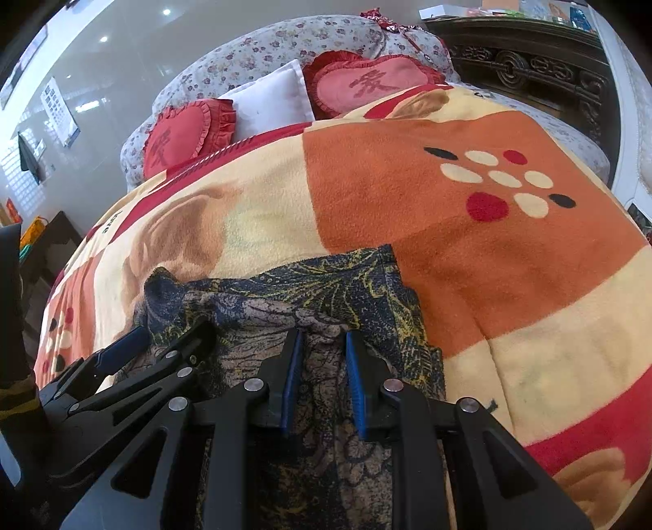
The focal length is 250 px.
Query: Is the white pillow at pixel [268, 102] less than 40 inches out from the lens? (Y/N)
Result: Y
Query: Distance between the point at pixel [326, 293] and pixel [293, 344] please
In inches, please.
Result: 1.4 inches
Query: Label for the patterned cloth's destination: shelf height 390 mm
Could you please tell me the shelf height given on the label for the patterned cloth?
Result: The shelf height given is 390 mm.
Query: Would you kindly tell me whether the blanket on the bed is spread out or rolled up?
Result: The blanket is spread out over the bed.
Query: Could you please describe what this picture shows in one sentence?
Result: Black gripper jaws with blue tips reach over a dark patterned cloth on a bed covered with an orange, cream and red blanket, with red and white pillows at the far end.
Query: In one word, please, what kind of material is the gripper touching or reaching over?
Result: Fabric
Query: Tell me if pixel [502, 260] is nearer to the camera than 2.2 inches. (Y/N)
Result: N
